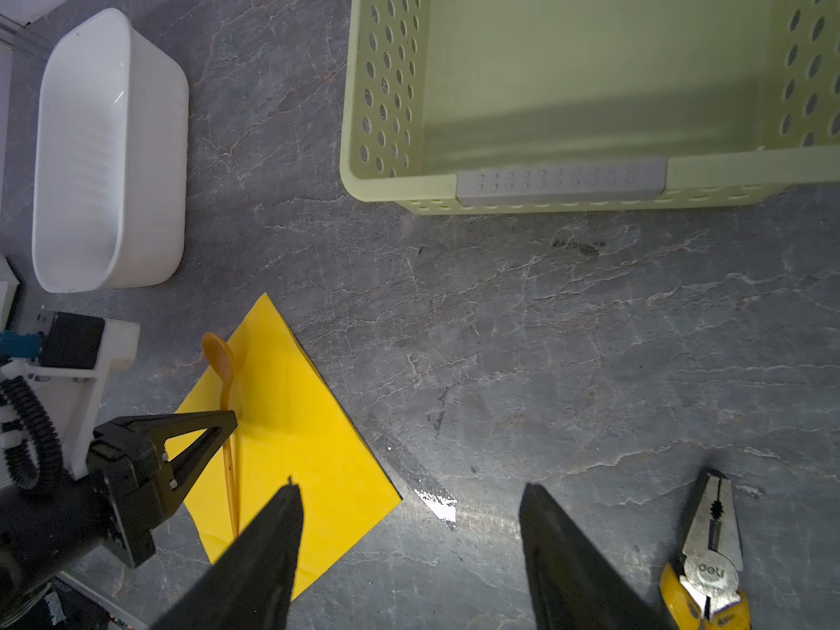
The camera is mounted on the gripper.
The vertical direction in the picture that takes the pliers seen at (700, 583) to the green basket seen at (528, 106) is up.
If the green basket seen at (528, 106) were picked up and set down at the pliers seen at (700, 583), it would have traveled across the image to the right.
